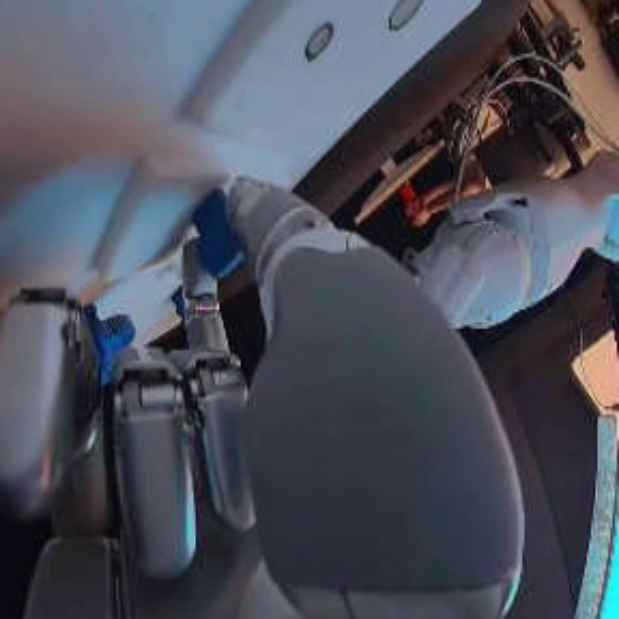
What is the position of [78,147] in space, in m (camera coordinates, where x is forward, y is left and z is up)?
(0.054, 0.057, 0.034)

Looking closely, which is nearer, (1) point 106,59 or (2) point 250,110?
(1) point 106,59

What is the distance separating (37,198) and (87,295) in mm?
68

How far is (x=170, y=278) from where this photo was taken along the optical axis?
184 mm

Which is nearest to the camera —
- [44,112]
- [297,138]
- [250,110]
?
[44,112]

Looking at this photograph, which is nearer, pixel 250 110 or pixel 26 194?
pixel 26 194

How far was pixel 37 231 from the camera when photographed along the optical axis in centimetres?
6.0

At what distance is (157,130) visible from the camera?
0.072 metres

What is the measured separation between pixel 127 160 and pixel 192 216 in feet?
0.175

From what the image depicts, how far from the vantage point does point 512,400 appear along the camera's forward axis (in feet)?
6.610

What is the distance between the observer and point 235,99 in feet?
0.264

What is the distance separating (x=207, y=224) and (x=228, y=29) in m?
0.075

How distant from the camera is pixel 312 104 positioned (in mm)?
123

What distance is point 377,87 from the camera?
6.41 inches

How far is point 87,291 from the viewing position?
0.107 metres

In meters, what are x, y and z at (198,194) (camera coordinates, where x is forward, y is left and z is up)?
(0.114, 0.046, 0.040)

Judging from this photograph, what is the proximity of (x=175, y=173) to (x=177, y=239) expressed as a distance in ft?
0.156

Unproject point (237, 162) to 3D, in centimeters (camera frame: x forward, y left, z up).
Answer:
(12.0, 3.1, 5.3)

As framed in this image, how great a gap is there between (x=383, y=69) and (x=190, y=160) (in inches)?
4.70

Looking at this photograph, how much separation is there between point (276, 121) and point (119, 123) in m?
0.068

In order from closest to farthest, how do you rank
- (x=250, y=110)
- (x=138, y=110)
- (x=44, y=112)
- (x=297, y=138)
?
(x=44, y=112)
(x=138, y=110)
(x=250, y=110)
(x=297, y=138)

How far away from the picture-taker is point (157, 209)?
9.5cm

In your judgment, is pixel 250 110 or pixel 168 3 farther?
pixel 250 110
